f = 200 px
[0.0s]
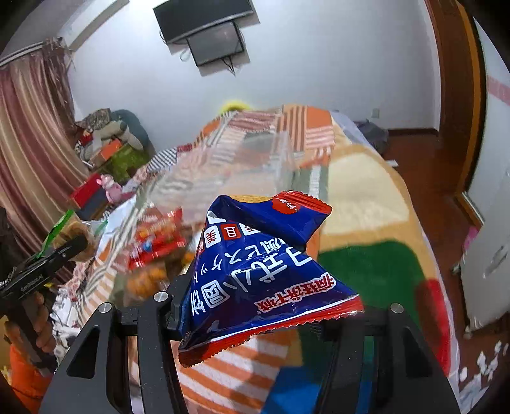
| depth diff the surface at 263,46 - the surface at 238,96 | -31 centimetres |
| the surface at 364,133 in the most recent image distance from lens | 120 centimetres |
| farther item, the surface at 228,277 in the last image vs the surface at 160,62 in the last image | The surface at 160,62 in the last image |
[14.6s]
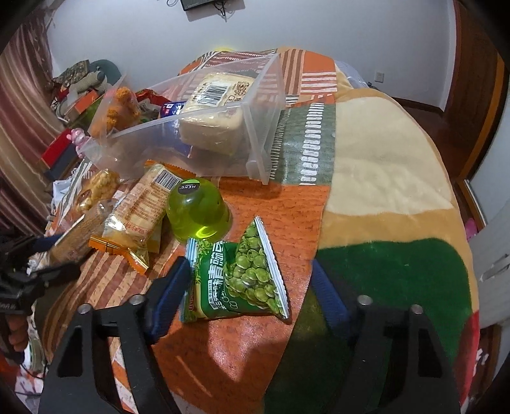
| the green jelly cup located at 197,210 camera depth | 13 centimetres |
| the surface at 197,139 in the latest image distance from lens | 14 centimetres |
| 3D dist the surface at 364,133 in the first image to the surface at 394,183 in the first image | 125 centimetres |
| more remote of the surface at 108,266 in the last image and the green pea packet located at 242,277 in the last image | The surface at 108,266 in the last image |
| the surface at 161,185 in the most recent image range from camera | 15 centimetres |
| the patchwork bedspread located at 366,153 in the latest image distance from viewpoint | 15 centimetres |
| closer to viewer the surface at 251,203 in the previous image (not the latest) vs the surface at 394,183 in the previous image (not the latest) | The surface at 251,203 in the previous image (not the latest) |
